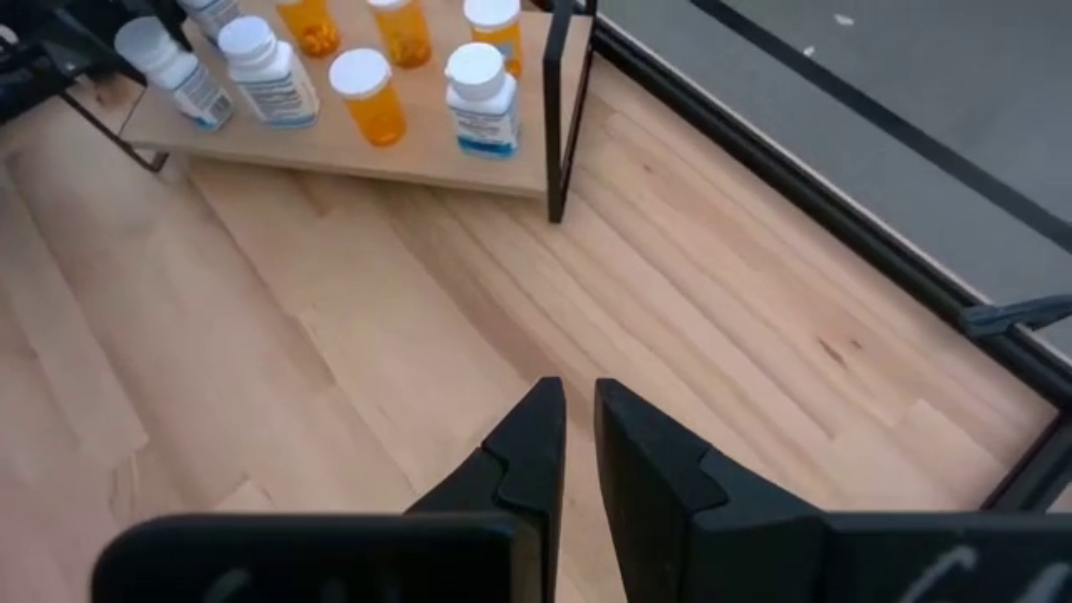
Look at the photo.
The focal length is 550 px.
1. Let's figure out how wide the white cap near (x=359, y=74) is.
a. 3 centimeters b. 5 centimeters
b. 5 centimeters
